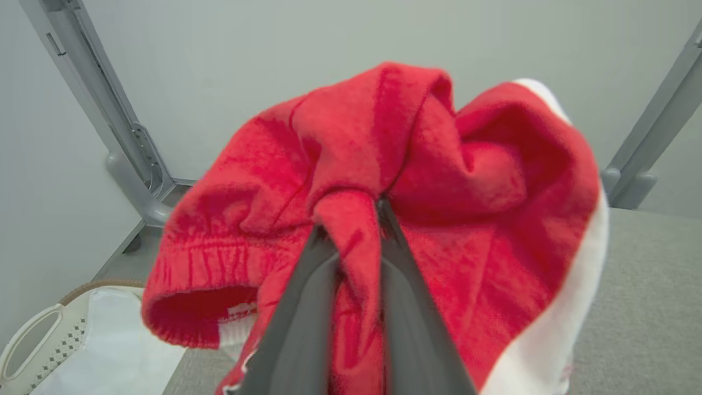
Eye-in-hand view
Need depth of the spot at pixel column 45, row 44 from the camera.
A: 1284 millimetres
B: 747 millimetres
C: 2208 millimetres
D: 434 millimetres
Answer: D
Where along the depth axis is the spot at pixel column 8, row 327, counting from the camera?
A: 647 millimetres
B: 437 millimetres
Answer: B
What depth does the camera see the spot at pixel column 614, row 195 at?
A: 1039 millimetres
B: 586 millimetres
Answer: B
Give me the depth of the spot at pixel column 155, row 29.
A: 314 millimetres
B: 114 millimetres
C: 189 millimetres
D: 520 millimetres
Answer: D
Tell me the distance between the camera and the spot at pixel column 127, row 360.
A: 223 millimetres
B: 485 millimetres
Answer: B
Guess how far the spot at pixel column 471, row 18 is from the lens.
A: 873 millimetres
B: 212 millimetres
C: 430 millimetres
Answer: C
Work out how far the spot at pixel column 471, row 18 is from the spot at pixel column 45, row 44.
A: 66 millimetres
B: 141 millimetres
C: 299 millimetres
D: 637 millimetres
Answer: D
